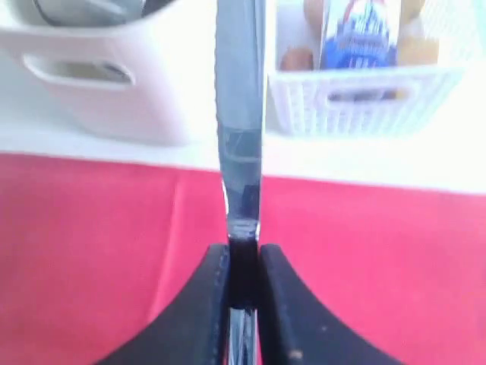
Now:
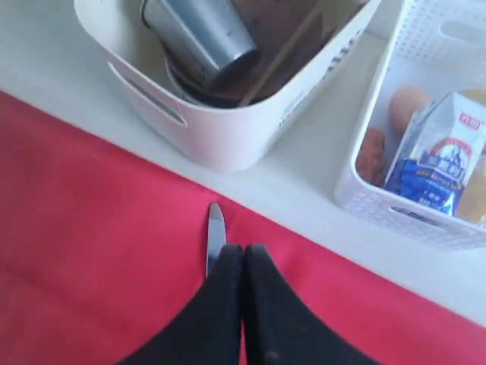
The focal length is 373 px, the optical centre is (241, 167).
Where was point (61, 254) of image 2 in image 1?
[14, 278]
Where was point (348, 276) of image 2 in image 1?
[316, 196]
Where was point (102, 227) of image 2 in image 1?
[50, 238]
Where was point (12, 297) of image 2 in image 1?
out of view
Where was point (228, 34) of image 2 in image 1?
out of view
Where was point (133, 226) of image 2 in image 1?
[81, 227]
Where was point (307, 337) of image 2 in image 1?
on the gripper
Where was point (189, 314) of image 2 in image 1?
on the gripper
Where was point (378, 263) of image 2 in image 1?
[344, 173]
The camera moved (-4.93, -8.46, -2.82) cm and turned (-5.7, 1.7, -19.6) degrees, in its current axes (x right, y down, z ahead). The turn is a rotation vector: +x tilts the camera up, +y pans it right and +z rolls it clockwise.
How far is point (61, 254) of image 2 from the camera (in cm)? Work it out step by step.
Match in image 1: (14, 278)
Lens distortion: small
Without the rotation = (14, 278) rotated by (5.7, -1.7, 19.6) degrees = (-16, 157)
Shift in y = 157 - 254 = -97 px
Pixels from centre = 157 - 167 = -10 px
Depth = (focal length · move down - pixels from centre · move ahead) / shift = (373 · (-8.46) - (-10) · (-2.82)) / (-97) = (-3155.58 - 28.2) / (-97) = -3183.78 / (-97) = 32.8 cm
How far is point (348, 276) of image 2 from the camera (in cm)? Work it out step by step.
Match in image 1: (316, 196)
Lens distortion: small
Without the rotation = (316, 196) rotated by (5.7, -1.7, 19.6) degrees = (297, 181)
Shift in y = 181 - 276 = -95 px
Pixels from centre = 181 - 167 = 14 px
Depth = (focal length · move down - pixels from centre · move ahead) / shift = (373 · (-8.46) - 14 · (-2.82)) / (-95) = (-3155.58 - (-39.48)) / (-95) = -3116.1 / (-95) = 32.8 cm
